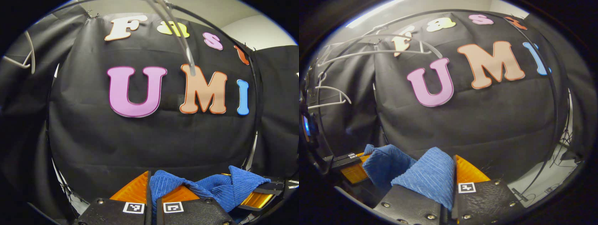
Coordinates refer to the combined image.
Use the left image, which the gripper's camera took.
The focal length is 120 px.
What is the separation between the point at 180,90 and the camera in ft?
1.79

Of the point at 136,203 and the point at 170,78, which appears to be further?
the point at 170,78

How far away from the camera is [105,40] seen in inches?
20.07

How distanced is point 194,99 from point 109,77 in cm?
44.0

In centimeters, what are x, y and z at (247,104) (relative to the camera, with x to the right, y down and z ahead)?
(69.7, -7.8, 59.1)

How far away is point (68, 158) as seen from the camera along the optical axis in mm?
445

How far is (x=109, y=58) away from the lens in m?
0.51

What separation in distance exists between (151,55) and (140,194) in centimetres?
62.5

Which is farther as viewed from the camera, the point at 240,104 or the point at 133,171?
the point at 240,104

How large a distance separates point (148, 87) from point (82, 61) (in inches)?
15.89

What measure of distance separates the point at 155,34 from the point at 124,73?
0.36 meters

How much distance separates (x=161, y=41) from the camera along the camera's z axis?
0.55m

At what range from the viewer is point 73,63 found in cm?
47.0

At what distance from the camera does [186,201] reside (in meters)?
0.06

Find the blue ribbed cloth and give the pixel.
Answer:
[207,186]

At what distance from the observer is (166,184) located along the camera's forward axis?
9.2 centimetres

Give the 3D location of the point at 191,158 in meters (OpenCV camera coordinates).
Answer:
(0.232, 0.282, 0.546)

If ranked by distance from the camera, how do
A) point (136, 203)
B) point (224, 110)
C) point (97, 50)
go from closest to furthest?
point (136, 203)
point (97, 50)
point (224, 110)
